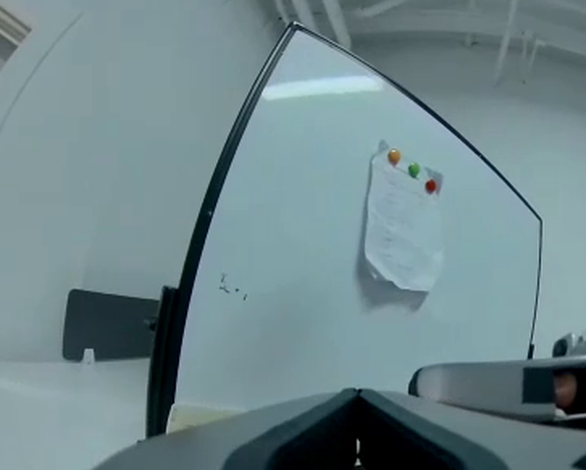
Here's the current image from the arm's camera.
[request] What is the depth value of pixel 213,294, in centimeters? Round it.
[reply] approximately 36 cm
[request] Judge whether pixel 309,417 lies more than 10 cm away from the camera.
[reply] no
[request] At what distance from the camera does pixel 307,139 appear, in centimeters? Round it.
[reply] approximately 44 cm
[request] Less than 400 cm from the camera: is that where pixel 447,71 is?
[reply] yes
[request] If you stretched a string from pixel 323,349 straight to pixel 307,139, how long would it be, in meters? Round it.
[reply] approximately 0.37 m
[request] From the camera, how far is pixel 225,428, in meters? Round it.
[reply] approximately 0.07 m
